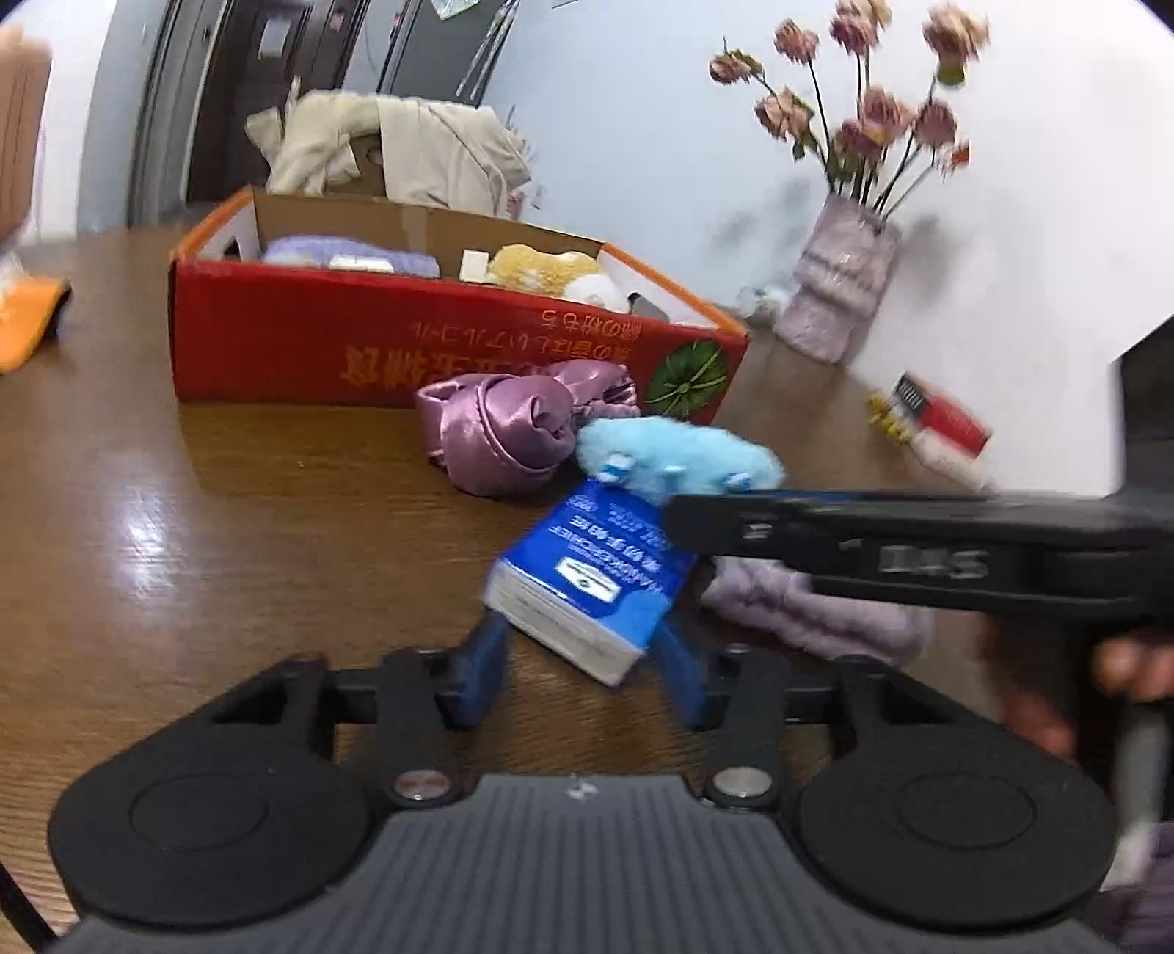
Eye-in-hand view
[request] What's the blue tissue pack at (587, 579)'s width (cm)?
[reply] roughly 5.1 cm
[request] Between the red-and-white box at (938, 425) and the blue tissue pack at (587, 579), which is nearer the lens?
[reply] the blue tissue pack
